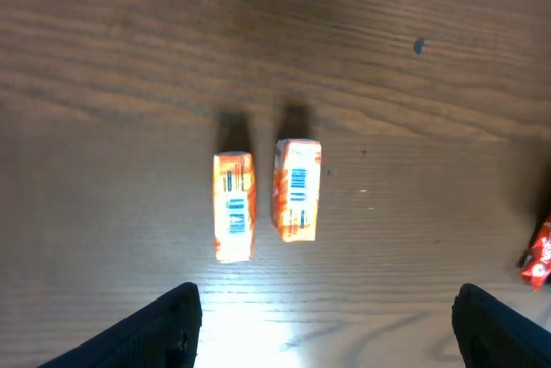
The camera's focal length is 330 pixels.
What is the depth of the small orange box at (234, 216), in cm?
22.7
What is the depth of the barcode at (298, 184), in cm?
23.3
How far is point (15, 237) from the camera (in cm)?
24.0
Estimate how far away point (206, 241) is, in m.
0.276
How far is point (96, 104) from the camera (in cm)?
24.3
